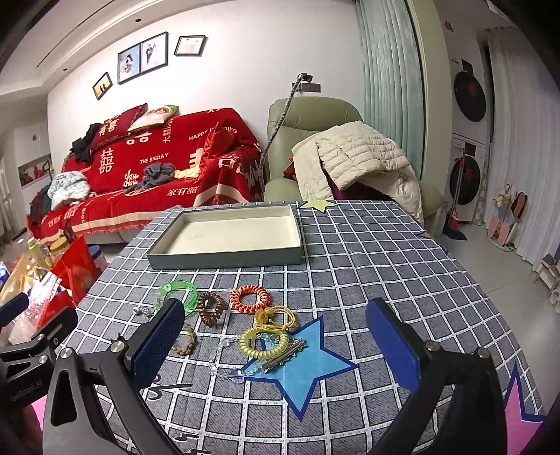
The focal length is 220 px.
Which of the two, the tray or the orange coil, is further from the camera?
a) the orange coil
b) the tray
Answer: b) the tray
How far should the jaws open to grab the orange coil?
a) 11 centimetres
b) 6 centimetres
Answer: b) 6 centimetres
